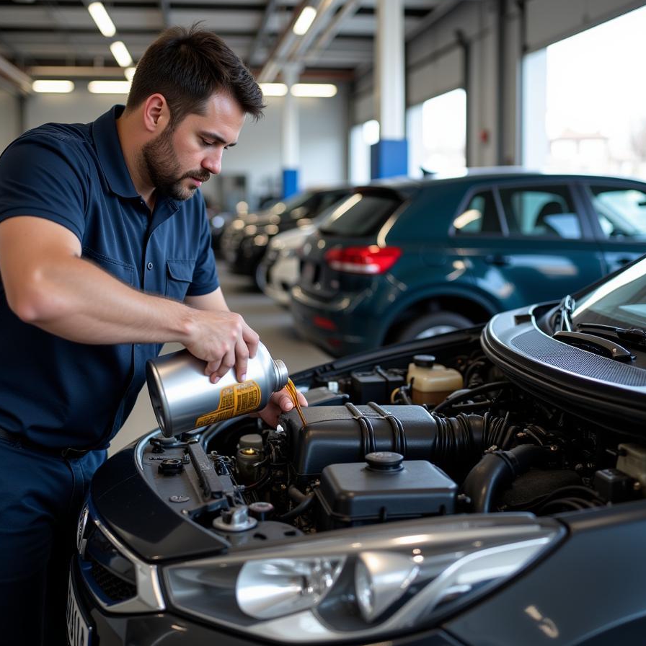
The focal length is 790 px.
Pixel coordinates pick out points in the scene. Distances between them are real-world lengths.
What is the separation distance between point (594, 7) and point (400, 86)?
271 cm

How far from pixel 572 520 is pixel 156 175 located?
1177mm

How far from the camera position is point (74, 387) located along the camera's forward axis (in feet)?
5.82

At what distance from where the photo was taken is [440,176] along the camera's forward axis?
5.38 m

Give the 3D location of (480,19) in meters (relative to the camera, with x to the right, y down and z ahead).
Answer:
(2.76, -5.32, 13.72)

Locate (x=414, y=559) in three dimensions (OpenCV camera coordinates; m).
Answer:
(0.14, 0.37, 1.24)

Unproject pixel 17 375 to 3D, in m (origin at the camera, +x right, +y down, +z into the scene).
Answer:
(-0.68, 0.12, 1.73)

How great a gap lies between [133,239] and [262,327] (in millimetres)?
6368

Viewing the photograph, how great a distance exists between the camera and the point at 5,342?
171cm

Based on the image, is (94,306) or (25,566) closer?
(94,306)

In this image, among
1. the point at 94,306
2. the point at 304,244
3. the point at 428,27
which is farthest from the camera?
the point at 428,27

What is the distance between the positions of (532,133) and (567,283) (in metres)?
8.00

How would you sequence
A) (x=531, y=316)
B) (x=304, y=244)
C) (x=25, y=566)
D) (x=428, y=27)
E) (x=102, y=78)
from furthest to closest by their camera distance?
(x=102, y=78) > (x=428, y=27) > (x=304, y=244) > (x=531, y=316) > (x=25, y=566)

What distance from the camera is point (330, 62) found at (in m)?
21.4

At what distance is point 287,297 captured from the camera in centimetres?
837

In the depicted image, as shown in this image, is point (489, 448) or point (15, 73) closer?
point (489, 448)

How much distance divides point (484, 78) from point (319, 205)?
16.5 feet

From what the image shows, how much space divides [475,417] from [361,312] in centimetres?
296

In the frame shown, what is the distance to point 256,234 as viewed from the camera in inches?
432

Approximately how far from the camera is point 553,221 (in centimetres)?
520

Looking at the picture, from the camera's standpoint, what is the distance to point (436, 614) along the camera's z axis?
1215 mm

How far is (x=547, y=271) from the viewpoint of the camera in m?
5.02
